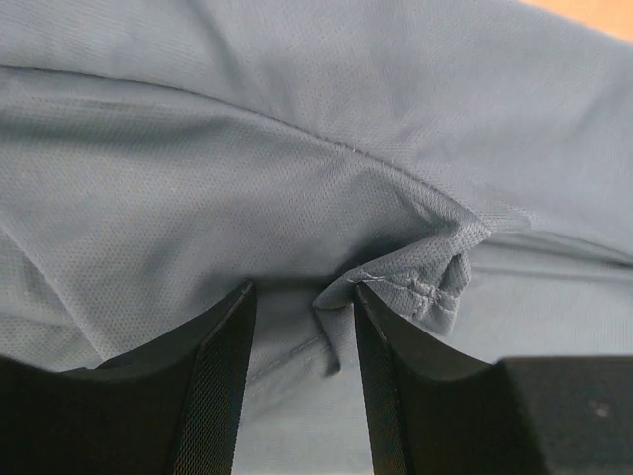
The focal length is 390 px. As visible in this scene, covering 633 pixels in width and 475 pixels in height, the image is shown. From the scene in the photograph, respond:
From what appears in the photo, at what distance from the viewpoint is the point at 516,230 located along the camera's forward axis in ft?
0.52

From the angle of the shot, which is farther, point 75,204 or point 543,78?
point 543,78

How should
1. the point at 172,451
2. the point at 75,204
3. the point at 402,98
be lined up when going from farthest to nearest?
the point at 402,98 > the point at 75,204 > the point at 172,451

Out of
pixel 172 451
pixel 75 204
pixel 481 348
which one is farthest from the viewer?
pixel 481 348

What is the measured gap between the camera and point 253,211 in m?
0.14

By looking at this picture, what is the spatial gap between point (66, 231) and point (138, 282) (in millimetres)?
27

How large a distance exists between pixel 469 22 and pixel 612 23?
63 millimetres

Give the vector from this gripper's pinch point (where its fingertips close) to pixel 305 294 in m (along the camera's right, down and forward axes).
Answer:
(0.001, 0.002, 0.009)

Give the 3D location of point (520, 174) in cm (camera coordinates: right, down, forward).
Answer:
(8.6, -2.9, 16.4)

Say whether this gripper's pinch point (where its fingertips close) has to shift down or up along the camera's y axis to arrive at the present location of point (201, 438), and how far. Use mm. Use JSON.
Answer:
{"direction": "down", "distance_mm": 21}

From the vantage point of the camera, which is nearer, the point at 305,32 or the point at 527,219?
the point at 305,32

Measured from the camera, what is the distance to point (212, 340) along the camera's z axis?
8.9cm

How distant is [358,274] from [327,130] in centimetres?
5.5

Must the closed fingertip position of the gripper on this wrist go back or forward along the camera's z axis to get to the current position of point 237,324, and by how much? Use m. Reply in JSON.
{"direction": "back", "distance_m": 0.038}

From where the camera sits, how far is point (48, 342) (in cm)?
13.6

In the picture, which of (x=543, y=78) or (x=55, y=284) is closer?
(x=55, y=284)

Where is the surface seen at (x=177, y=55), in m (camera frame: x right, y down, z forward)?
(-0.044, -0.058, 0.119)

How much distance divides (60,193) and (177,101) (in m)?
0.05

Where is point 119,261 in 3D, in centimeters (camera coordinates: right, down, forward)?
(-6.6, 0.6, 12.8)

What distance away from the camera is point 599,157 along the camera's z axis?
17.1cm

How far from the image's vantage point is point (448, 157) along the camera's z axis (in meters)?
0.15

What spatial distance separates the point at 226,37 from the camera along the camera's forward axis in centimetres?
12.2

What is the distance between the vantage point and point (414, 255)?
14.8 centimetres

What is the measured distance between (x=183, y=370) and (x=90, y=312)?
0.08 m

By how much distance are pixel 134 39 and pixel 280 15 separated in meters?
0.05

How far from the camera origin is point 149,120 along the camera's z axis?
4.79 inches

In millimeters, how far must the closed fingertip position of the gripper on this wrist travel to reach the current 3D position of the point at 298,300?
10
